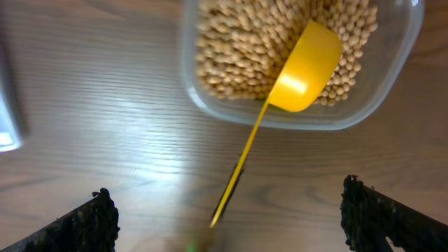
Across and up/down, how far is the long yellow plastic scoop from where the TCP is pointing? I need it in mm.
right: 57 mm and up: 49 mm
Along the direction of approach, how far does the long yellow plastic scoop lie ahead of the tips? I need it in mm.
74 mm
